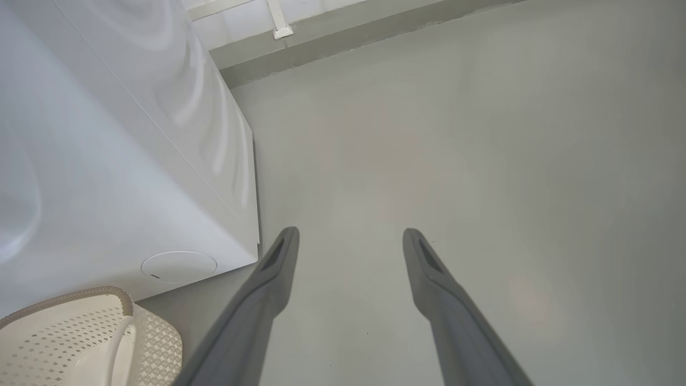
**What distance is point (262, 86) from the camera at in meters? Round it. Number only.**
0.94

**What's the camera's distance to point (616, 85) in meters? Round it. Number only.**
0.59

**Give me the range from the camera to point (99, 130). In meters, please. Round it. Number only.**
0.24

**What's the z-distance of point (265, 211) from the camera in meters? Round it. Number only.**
0.58

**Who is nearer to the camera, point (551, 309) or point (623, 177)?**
point (551, 309)

